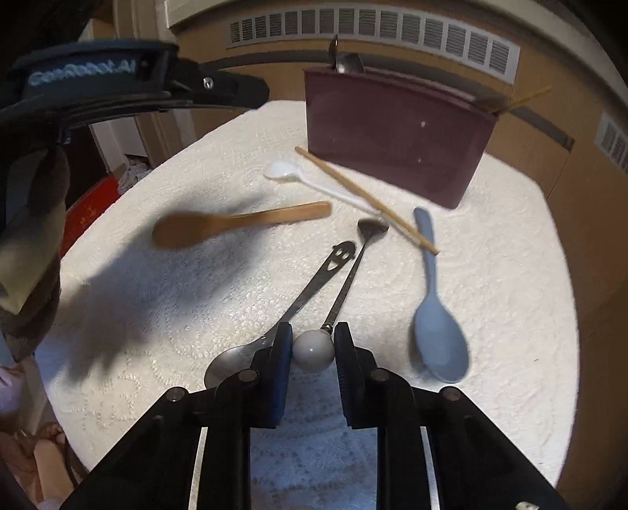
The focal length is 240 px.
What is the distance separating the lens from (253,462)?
92mm

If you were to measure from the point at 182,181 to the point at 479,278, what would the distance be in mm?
316

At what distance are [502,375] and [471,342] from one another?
0.118 ft

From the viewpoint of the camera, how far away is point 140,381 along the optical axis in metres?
0.113

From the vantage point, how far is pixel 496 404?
101mm

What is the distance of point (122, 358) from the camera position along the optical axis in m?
0.120

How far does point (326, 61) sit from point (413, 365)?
499 millimetres

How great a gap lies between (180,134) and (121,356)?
0.712 meters

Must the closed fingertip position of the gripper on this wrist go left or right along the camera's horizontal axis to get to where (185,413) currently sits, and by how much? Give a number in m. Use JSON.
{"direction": "left", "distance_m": 0.040}

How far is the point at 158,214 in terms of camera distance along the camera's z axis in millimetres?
207

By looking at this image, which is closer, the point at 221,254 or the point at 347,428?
the point at 347,428

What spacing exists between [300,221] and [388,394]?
154 millimetres

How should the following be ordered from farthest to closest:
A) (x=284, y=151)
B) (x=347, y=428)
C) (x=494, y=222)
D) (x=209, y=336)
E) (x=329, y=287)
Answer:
(x=284, y=151)
(x=494, y=222)
(x=329, y=287)
(x=209, y=336)
(x=347, y=428)

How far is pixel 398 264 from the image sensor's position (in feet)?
0.552

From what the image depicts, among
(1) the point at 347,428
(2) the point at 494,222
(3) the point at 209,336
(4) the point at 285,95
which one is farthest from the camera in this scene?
(4) the point at 285,95

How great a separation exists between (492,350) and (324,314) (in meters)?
0.121

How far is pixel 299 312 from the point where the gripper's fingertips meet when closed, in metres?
0.021

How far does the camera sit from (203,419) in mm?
60

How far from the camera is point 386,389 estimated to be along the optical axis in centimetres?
6.7

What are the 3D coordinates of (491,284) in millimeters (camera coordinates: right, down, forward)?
(143, 15, 155)

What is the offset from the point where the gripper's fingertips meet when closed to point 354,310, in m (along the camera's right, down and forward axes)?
(0.025, -0.009, 0.017)

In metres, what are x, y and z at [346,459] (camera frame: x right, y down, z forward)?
(0.017, 0.099, 0.093)

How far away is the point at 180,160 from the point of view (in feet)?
0.901

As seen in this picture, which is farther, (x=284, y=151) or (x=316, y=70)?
(x=284, y=151)

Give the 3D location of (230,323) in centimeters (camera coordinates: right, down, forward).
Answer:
(-5.1, 3.5, 14.1)

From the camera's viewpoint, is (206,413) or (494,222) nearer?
(206,413)

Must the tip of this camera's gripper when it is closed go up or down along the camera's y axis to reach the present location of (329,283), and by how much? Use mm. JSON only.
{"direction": "up", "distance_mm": 25}
